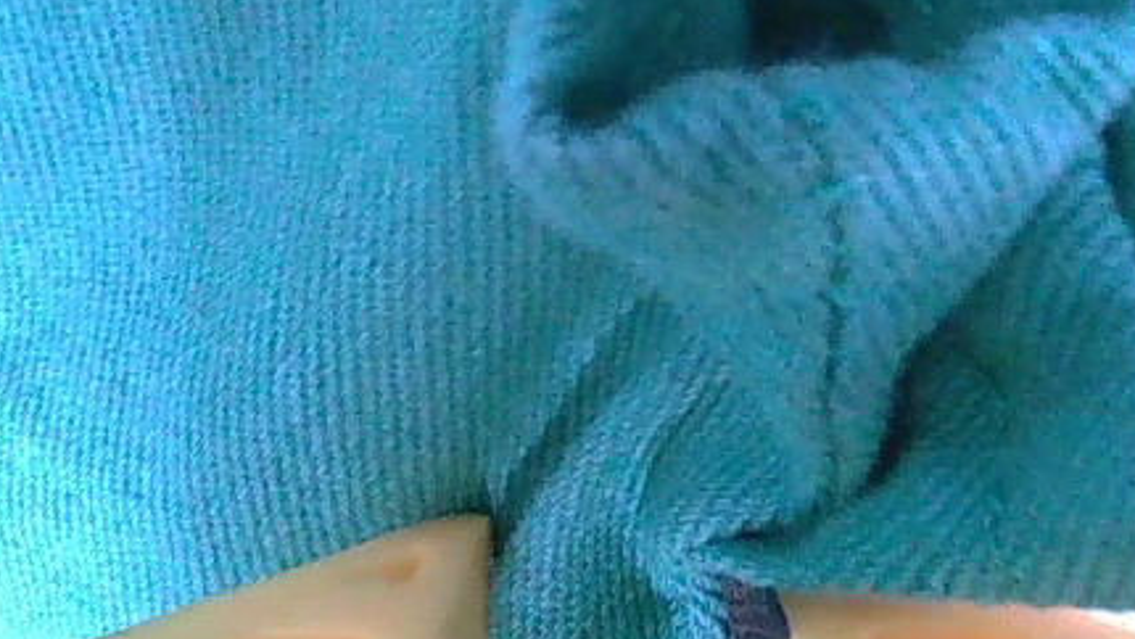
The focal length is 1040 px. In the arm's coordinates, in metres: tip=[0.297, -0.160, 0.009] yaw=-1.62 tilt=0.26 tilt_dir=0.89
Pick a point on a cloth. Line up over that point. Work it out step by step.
Cloth: at (431, 22)
Going straight down, the gripper lands at: (622, 564)
Error right in the picture ≈ -0.016 m
Error up in the picture ≈ 0.048 m
Picture right, in the arm's axes = (cos(yaw), sin(yaw)) = (cos(-1.62), sin(-1.62)) = (-0.049, -0.999)
Picture up, in the arm's axes = (-sin(yaw), cos(yaw)) = (0.999, -0.049)
Move = error right * picture right + error up * picture up = -0.016 * (-0.049, -0.999) + 0.048 * (0.999, -0.049) = (0.049, 0.014) m
Goal = tip + move = (0.297, -0.160) + (0.049, 0.014) = (0.346, -0.146) m
Distance to move = sqrt(0.049^2 + 0.014^2) = 0.051 m
Already lined up (within 0.02 m)? 0.051 >= 0.02, so no
